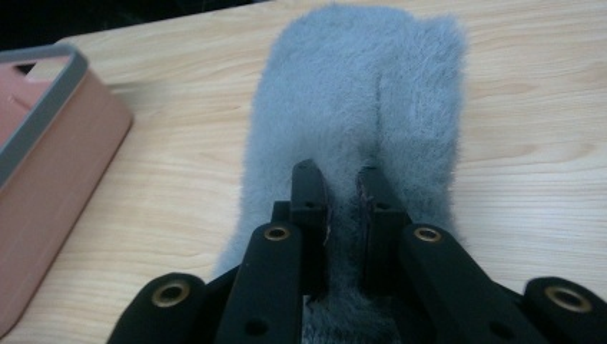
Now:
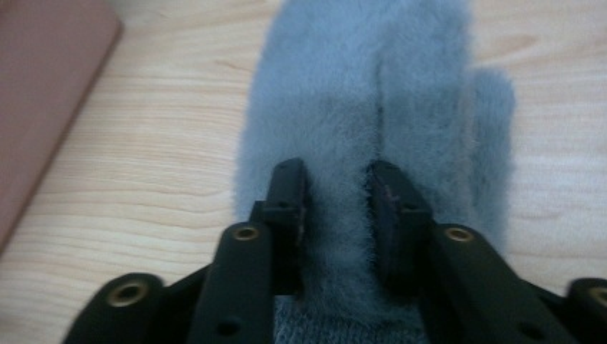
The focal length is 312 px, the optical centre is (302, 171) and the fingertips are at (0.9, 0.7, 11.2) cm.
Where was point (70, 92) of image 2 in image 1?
[92, 174]
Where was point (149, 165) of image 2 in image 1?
[148, 232]
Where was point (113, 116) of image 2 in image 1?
[122, 193]
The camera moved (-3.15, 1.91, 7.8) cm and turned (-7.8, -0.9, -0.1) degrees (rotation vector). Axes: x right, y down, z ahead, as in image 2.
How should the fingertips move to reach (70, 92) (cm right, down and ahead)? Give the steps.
Same point in image 1: (92, 174)
Lens distortion: small
Without the rotation = (92, 174) rotated by (7.8, 0.9, 0.1) degrees = (97, 131)
Parallax in y = 131 − 92 = 39 px
Pixels from centre = 131 − 171 = -40 px
Depth = (focal length × move down − pixels from centre × move ahead) ÷ parallax = (312 × 1.91 − (-40) × 7.8) ÷ 39 = (595.92 − (-312)) ÷ 39 = 907.92 ÷ 39 = 23.3 cm
Right of the camera ≈ -17.5 cm
Down from the camera ≈ -6.0 cm
From the fingertips = (right, down, depth) − fingertips = (-17.5, -6.0, 23.3) − (0.9, 0.7, 11.2) = (-18.4, -6.7, 12.1) cm
Between the fingers? no
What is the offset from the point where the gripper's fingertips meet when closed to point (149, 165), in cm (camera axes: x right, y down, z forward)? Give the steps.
Same point in image 1: (148, 232)
Lens distortion: small
Without the rotation = (148, 232) rotated by (7.8, 0.9, 0.1) degrees = (157, 188)
Parallax in y = 188 − 165 = 23 px
Pixels from centre = 188 − 171 = 17 px
Depth = (focal length × move down − pixels from centre × move ahead) ÷ parallax = (312 × 1.91 − 17 × 7.8) ÷ 23 = (595.92 − 132.6) ÷ 23 = 463.32 ÷ 23 = 20.1 cm
Right of the camera = (x − centre x) × depth ÷ focal length = (149 − 302) × 20.1 ÷ 312 = -9.9 cm
Down from the camera = (y − centre y) × depth ÷ focal length = (165 − 171) × 20.1 ÷ 312 = -0.4 cm
From the fingertips = (right, down, depth) − fingertips = (-9.9, -0.4, 20.1) − (0.9, 0.7, 11.2) = (-10.8, -1.1, 8.9) cm
Between the fingers? no
